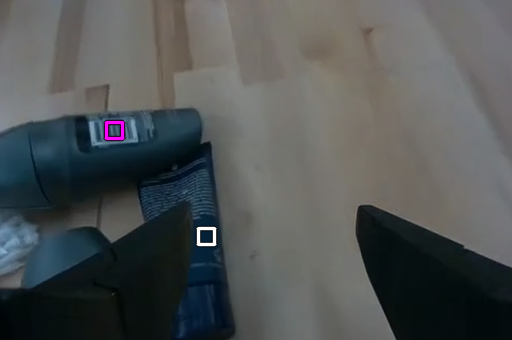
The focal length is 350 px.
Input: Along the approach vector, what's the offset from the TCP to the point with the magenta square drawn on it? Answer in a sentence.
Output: In the pointing direction, the distance still to close between the jaws and the point with the magenta square drawn on it is 7.1 cm.
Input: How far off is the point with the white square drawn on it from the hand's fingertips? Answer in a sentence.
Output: The distance separating the point with the white square drawn on it from the fingertips is 5.4 cm.
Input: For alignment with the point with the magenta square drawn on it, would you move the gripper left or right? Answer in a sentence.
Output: The point with the magenta square drawn on it lies to the gripper's left.
